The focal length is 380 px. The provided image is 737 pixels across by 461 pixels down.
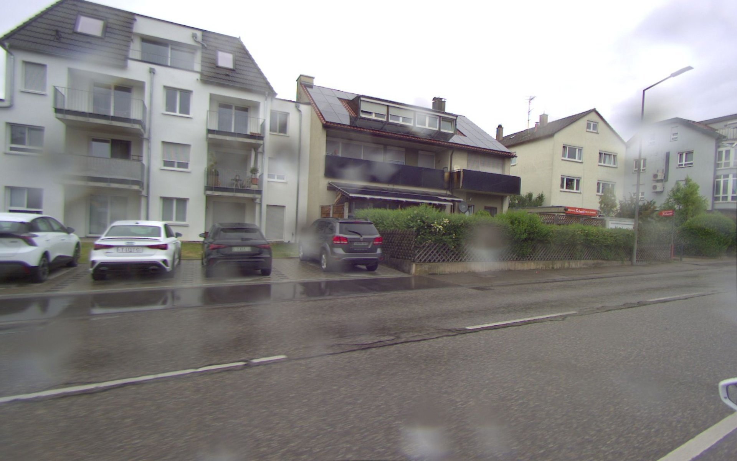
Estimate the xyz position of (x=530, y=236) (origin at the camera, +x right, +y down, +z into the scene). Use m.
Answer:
(6.31, 0.13, 14.96)

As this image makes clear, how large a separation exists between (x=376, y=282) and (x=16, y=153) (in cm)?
1818

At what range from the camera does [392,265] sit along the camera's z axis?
521 inches

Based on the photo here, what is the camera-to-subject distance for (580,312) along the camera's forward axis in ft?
23.6

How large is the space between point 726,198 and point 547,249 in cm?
3197

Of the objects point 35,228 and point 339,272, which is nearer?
point 35,228

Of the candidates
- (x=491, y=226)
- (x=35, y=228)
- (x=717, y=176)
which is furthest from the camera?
(x=717, y=176)

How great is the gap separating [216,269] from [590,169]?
35.2 metres

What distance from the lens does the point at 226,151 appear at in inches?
881

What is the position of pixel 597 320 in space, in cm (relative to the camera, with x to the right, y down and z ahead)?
(395, 146, 661)

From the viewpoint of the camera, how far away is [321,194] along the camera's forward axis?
22091 mm

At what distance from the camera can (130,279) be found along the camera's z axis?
8981 mm

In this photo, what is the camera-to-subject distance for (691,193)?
105 ft

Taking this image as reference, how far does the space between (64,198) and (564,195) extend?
3615 centimetres

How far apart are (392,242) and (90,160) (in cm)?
1472

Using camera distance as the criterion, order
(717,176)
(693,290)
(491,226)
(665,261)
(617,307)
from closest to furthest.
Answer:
1. (617,307)
2. (693,290)
3. (491,226)
4. (665,261)
5. (717,176)

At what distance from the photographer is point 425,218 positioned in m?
12.7

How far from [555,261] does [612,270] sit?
2.02 metres

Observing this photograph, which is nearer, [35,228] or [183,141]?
[35,228]

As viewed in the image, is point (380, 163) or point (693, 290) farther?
point (380, 163)

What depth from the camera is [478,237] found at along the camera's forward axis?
44.6 ft

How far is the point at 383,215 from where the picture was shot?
15.4 metres

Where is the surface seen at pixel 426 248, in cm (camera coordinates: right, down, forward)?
(184, 50, 1252)
